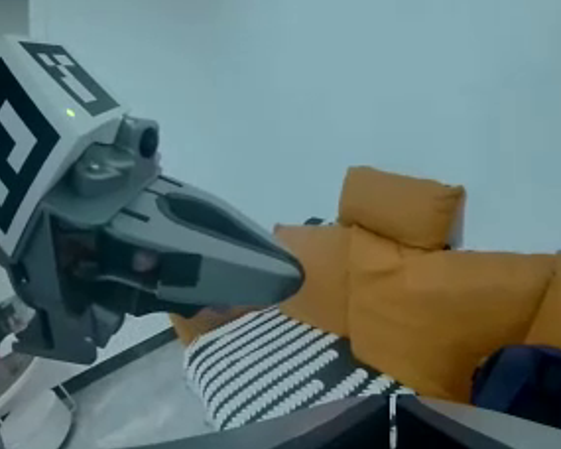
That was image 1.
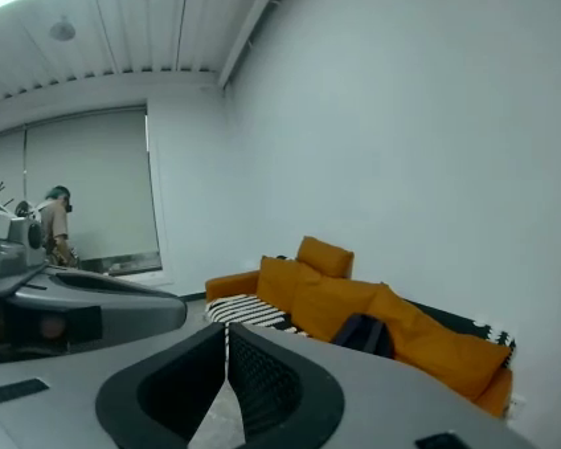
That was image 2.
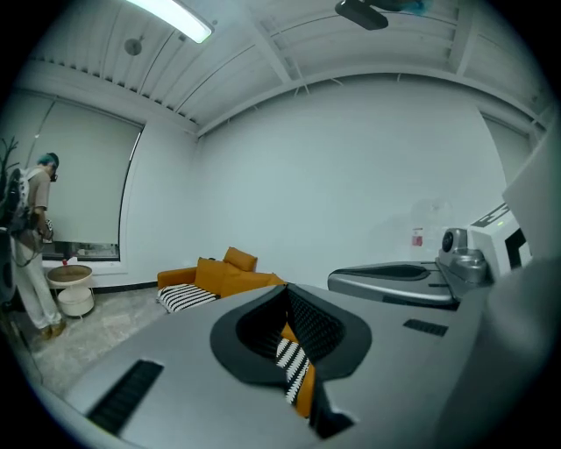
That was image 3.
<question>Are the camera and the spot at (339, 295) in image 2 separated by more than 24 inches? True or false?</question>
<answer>True</answer>
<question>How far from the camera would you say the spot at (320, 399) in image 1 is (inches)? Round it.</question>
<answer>25 inches</answer>
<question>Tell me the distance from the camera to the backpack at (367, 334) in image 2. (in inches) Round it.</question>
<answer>25 inches</answer>
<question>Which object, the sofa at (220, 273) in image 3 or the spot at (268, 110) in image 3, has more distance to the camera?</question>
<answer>The spot at (268, 110) in image 3</answer>
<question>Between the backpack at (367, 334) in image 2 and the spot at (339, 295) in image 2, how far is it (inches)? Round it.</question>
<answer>10 inches</answer>
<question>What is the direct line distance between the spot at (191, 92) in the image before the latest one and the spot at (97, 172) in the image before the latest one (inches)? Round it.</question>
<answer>58 inches</answer>
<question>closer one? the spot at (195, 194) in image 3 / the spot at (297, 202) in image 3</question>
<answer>The spot at (297, 202) in image 3</answer>
